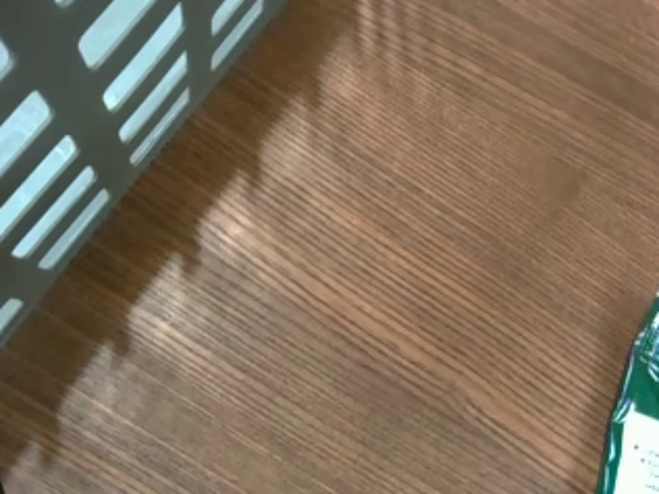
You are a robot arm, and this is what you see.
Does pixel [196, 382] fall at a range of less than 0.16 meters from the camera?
No.
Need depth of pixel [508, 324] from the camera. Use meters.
The depth is 0.233 meters.
